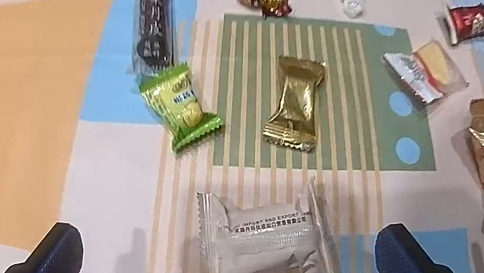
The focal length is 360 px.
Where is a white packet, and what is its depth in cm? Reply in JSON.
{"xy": [266, 239], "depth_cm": 14.9}
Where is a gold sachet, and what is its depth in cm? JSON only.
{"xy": [292, 126], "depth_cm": 19.5}
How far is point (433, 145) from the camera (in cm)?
19.5
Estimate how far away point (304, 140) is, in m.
0.194
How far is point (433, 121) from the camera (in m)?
0.202
